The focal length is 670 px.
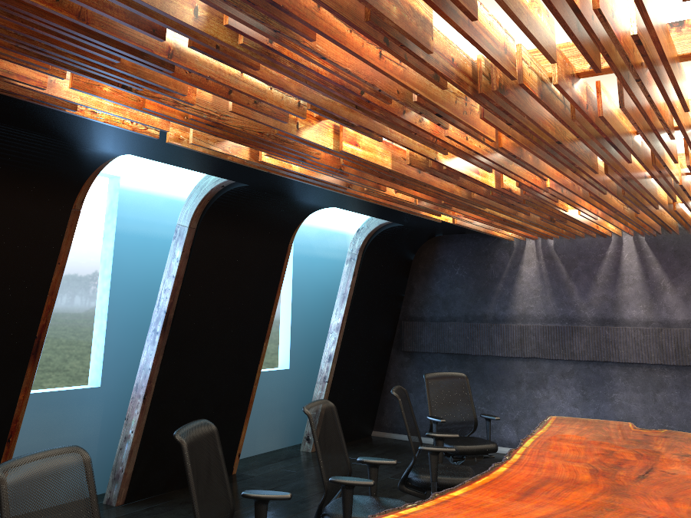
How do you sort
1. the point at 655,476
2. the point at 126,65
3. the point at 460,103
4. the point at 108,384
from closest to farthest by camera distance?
the point at 126,65 < the point at 460,103 < the point at 655,476 < the point at 108,384

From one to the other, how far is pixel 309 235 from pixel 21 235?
570 centimetres

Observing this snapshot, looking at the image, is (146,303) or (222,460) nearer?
(222,460)

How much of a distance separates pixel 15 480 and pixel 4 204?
2802 mm

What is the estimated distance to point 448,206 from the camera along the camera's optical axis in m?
6.84

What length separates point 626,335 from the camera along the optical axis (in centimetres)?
916

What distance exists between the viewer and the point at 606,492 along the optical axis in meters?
4.40

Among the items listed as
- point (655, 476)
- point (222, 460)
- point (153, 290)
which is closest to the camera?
point (222, 460)

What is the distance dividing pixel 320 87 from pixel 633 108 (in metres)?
1.78

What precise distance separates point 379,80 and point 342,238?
324 inches

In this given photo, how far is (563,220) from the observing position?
25.2 feet

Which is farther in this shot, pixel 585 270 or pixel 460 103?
pixel 585 270

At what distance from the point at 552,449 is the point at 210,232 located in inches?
146

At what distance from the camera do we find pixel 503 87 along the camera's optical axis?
3.29 metres

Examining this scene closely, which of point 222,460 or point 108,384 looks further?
point 108,384

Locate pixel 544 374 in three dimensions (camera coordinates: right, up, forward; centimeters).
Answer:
(275, -155, 972)

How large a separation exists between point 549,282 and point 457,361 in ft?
5.96

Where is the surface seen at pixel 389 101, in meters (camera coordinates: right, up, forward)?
(0.23, 0.81, 3.42)

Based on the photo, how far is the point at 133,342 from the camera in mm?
7635

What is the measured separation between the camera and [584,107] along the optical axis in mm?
3534

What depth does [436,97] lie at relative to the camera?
11.2 ft

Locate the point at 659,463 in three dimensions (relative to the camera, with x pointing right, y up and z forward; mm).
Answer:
(2300, -1472, 5281)

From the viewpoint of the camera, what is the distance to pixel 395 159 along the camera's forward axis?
513 centimetres
